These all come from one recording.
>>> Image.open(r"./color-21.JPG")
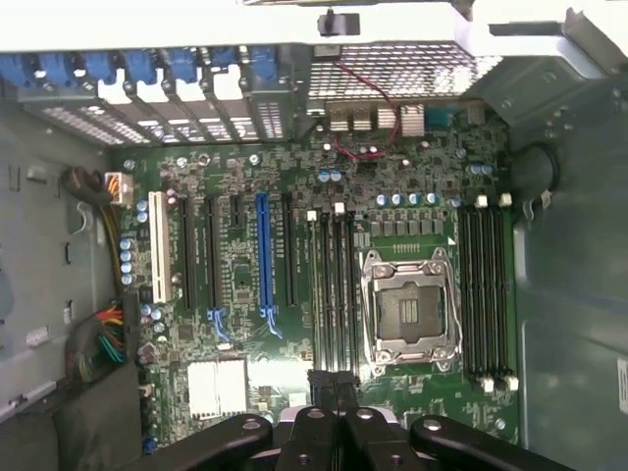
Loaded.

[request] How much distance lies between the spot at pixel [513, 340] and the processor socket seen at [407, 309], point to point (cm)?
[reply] I'd say 9.8 centimeters.
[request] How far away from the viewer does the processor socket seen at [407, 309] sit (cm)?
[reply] 32.2 centimeters.
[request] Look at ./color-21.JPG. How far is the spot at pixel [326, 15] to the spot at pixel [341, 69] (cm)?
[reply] ~6.5 centimeters
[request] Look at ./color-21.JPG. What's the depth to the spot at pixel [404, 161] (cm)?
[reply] About 31.2 centimeters from the camera.
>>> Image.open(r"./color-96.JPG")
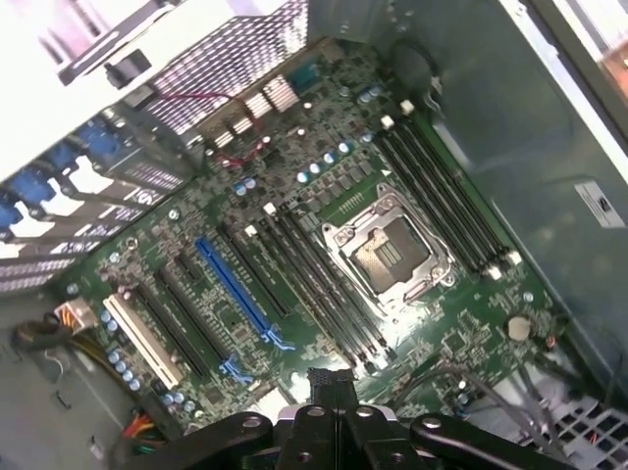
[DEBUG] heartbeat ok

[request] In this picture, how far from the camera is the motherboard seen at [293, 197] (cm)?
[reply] 32.0 centimeters from the camera.
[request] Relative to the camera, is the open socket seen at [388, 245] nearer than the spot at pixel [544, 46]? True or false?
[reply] False.
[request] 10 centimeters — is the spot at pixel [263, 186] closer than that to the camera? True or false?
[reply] False.
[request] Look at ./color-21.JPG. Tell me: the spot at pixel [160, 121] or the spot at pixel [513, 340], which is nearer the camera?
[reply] The spot at pixel [160, 121].
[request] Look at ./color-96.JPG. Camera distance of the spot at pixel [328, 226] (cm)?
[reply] 32.2 centimeters, roughly.
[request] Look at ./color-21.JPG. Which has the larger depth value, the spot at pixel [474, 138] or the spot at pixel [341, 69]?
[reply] I'd go with the spot at pixel [474, 138].
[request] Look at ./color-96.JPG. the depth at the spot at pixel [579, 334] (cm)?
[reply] Approximately 33.0 centimeters.
